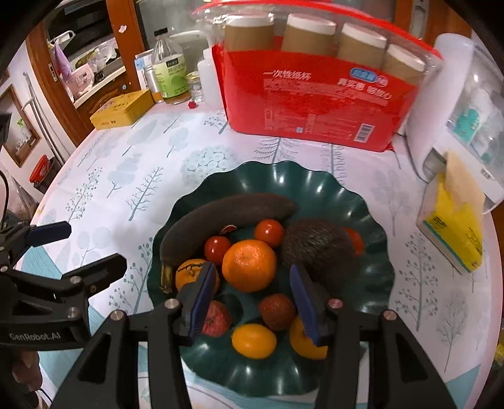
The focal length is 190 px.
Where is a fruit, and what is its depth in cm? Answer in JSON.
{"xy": [249, 264], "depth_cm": 14.6}
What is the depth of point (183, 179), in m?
0.247
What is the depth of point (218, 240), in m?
0.171
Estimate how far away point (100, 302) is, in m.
0.164
